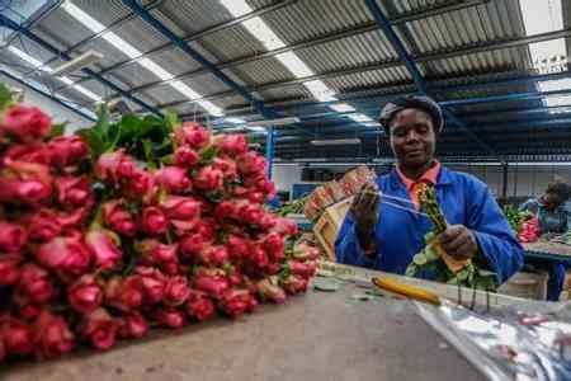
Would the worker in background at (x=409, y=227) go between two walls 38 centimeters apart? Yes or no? No
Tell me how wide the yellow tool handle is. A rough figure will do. Approximately 3 centimeters
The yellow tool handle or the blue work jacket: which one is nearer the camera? The yellow tool handle
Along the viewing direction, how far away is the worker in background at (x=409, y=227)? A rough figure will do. Approximately 161 centimeters
